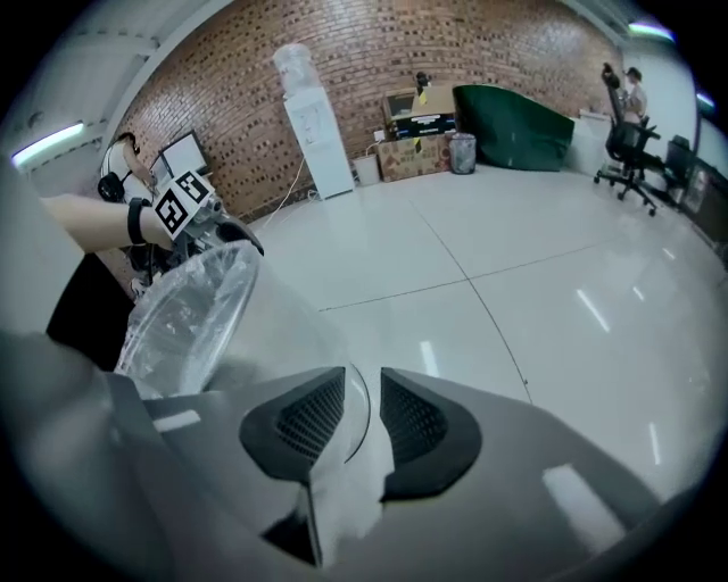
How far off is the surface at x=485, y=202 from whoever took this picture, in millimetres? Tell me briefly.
Roughly 685 millimetres.
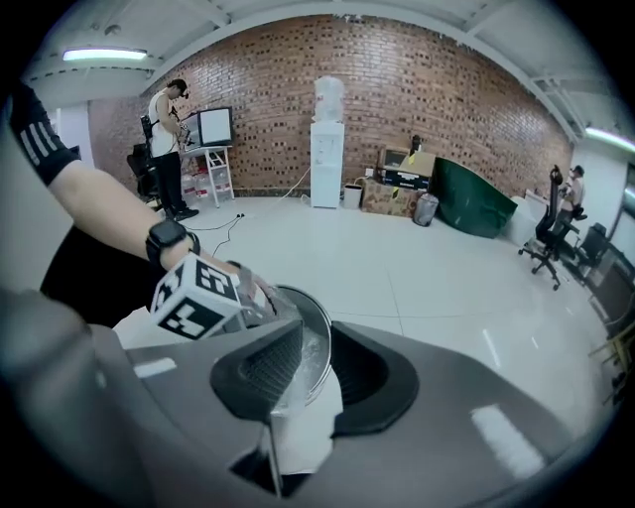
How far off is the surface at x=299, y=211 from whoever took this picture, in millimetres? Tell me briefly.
Roughly 1517 millimetres.
